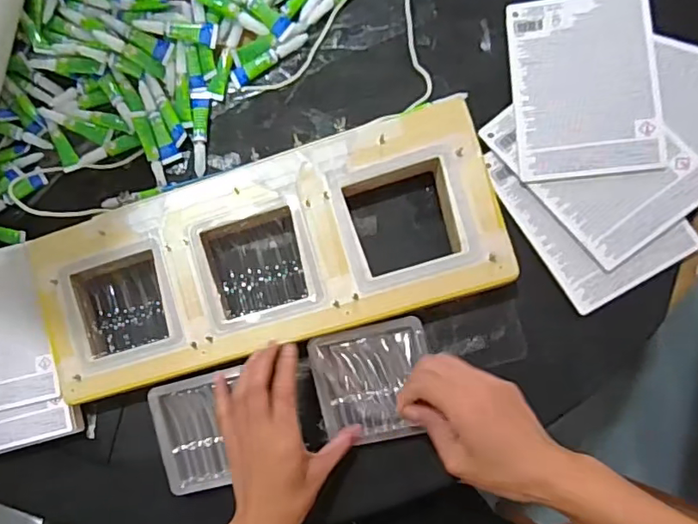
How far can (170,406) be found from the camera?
47.7 cm

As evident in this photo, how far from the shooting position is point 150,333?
0.483 metres

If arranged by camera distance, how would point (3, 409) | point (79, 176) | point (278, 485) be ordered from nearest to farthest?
point (278, 485), point (3, 409), point (79, 176)

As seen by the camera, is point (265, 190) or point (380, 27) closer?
point (265, 190)

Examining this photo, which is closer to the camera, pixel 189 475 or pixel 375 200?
pixel 189 475

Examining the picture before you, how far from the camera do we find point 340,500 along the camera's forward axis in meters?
0.499

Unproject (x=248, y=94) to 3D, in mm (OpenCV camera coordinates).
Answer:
(-105, -163, 554)

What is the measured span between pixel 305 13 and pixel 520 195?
0.266 meters

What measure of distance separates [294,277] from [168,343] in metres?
0.132

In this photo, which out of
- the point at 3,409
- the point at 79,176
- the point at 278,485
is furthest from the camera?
the point at 79,176

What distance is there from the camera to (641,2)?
56.7cm

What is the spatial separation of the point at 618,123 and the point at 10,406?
0.614 metres

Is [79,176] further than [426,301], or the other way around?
[79,176]

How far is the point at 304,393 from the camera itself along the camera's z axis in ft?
1.633

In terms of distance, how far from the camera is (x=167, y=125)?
532 millimetres

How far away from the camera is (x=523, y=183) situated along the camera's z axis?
537mm

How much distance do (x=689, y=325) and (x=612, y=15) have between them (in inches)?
38.40

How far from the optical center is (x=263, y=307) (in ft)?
1.595

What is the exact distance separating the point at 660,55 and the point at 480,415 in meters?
0.368

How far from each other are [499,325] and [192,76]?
0.379m

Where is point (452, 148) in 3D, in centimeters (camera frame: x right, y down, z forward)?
(8.1, -9.3, 50.5)

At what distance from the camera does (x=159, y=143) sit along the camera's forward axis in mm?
529

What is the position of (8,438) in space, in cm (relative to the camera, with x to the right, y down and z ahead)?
(-33.9, 17.5, 46.4)
